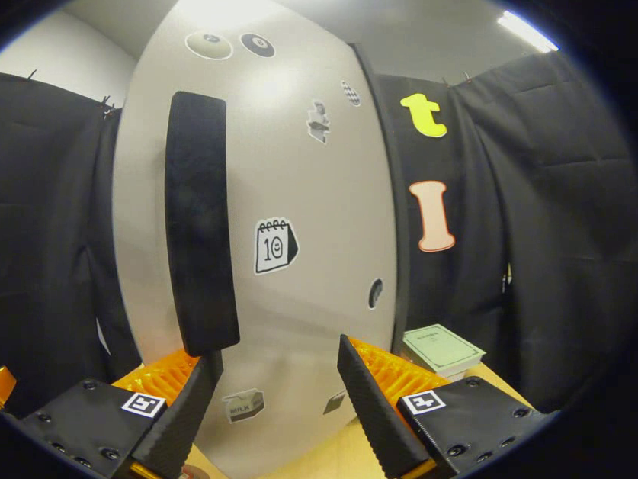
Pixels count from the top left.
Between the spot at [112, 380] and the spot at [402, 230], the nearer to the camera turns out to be the spot at [402, 230].
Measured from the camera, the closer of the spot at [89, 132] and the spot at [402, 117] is the spot at [89, 132].
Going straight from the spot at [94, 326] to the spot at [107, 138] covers 74.3 cm.
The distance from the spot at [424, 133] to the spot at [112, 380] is 157.5 cm.
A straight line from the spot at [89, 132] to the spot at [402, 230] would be 104.2 cm long.
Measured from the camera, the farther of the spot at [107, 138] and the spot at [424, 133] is the spot at [424, 133].
